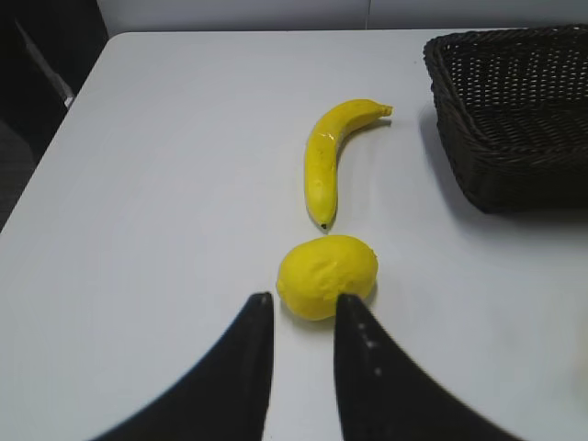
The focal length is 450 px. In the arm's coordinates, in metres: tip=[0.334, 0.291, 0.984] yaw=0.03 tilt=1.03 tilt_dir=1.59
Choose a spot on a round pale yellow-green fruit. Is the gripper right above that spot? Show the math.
Round pale yellow-green fruit: pixel (328, 277)
Spot straight below the gripper: below the image
Error right in the image: about 0.026 m
Error up in the image: about 0.127 m
Image right, in the arm's axes = (cos(yaw), sin(yaw)) = (cos(0.03), sin(0.03)) = (1.000, 0.030)
Image up, in the arm's axes = (-sin(yaw), cos(yaw)) = (-0.030, 1.000)
Move = error right * image right + error up * image up = 0.026 * (1.000, 0.030) + 0.127 * (-0.030, 1.000) = (0.022, 0.128) m
New position = tip + move = (0.334, 0.291) + (0.022, 0.128) = (0.356, 0.419) m
Length of the move = sqrt(0.022^2 + 0.128^2) = 0.130 m
Lined up (within 0.02 m)? 0.130 >= 0.02, so no
